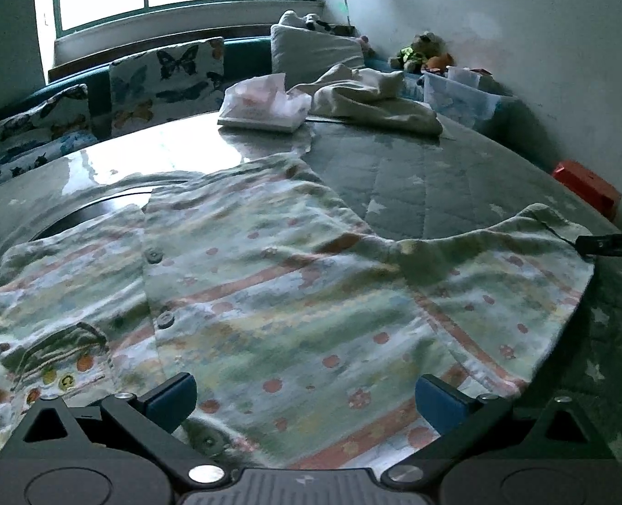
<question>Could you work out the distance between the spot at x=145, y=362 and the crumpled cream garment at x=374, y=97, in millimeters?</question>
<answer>about 517 millimeters</answer>
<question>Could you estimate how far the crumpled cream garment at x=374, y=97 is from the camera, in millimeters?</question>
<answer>about 524 millimeters</answer>
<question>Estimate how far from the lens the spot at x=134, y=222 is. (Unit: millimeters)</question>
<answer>about 286 millimeters</answer>
